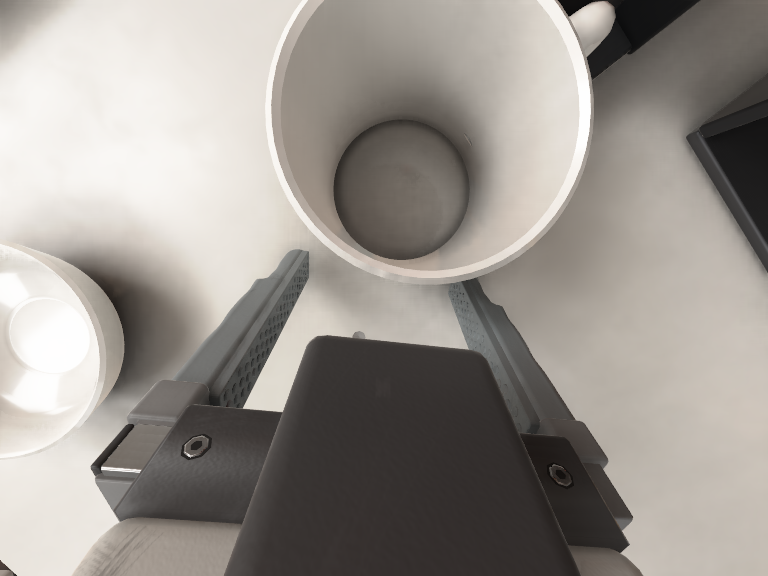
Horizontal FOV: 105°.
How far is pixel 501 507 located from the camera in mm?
30

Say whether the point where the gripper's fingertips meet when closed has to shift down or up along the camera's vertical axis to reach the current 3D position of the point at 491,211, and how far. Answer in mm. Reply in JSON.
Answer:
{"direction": "up", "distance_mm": 25}

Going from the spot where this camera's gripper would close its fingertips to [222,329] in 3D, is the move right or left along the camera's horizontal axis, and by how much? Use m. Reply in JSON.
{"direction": "left", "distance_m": 0.051}

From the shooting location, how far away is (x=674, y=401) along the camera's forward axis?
0.196 meters

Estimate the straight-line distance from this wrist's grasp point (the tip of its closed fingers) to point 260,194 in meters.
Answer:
0.084

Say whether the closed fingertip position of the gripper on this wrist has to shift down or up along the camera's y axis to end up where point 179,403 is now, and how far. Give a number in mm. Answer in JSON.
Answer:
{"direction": "down", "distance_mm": 35}

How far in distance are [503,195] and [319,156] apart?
0.263ft

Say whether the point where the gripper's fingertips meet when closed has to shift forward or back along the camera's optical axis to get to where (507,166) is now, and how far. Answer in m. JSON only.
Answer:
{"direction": "back", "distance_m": 0.044}

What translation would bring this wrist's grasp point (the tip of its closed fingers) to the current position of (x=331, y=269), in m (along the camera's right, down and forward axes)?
(-0.030, -0.002, 0.010)

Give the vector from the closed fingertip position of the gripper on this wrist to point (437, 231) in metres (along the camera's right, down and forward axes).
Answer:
(0.033, -0.024, 0.004)

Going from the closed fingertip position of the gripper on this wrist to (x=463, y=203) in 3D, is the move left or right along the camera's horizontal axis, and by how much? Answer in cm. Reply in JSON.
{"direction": "right", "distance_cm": 4.8}

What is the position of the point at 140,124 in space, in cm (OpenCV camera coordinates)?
(-13.7, -9.2, 16.6)

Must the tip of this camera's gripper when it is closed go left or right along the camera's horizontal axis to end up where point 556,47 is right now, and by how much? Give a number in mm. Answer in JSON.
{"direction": "right", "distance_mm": 50}

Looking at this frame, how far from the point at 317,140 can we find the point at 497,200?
0.263ft

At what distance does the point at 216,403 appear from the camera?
0.248 ft

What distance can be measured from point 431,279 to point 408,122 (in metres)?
0.121

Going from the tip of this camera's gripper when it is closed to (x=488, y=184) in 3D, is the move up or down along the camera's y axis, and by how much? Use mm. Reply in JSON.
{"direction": "up", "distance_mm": 42}

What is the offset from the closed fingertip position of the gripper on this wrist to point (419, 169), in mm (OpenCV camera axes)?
(22, -59, 0)

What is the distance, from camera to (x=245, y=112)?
0.549 ft

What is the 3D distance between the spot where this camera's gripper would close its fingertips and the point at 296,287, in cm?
5.0
